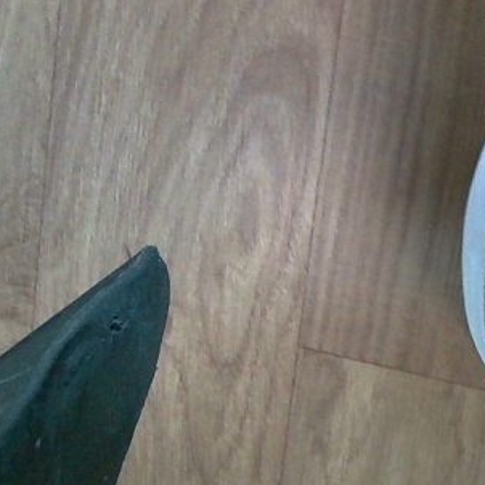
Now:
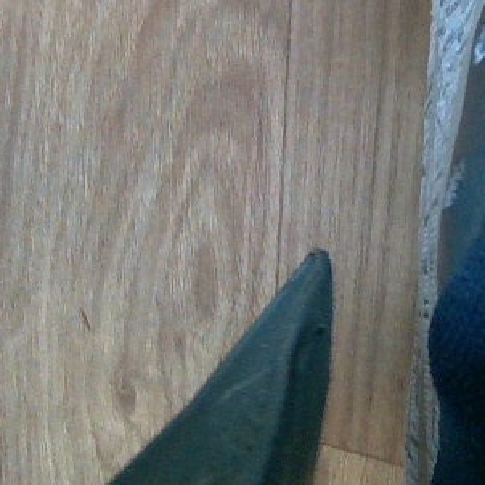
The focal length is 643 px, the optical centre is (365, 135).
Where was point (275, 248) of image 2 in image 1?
[314, 192]
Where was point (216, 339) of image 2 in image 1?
[253, 270]
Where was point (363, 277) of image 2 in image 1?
[389, 216]
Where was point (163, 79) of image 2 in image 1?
[223, 45]
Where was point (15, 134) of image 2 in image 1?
[72, 86]
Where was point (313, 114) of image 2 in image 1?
[357, 82]
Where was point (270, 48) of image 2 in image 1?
[323, 26]
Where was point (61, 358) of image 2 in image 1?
hidden
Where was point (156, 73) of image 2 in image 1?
[217, 39]
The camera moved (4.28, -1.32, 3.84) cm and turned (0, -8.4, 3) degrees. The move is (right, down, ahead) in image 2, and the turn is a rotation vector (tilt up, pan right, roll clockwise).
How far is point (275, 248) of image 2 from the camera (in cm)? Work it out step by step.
In image 1: (314, 192)
Lens distortion: small
Without the rotation = (314, 192) rotated by (0, 8.4, -3) degrees = (411, 192)
Disparity in x = 411 - 275 = 136 px
Pixels from centre = 411 - 365 = 46 px
Depth = (focal length * move right - pixels from centre * move ahead) / disparity = (643 * 4.28 - 46 * 3.84) / 136 = (2752.04 - 176.64) / 136 = 2575.4 / 136 = 18.9 cm
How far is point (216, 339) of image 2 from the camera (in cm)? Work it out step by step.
In image 1: (253, 270)
Lens distortion: small
Without the rotation = (253, 270) rotated by (0, 8.4, -3) degrees = (355, 271)
Disparity in x = 355 - 216 = 139 px
Pixels from centre = 355 - 365 = -10 px
Depth = (focal length * move right - pixels from centre * move ahead) / disparity = (643 * 4.28 - (-10) * 3.84) / 139 = (2752.04 - (-38.4)) / 139 = 2790.44 / 139 = 20.1 cm
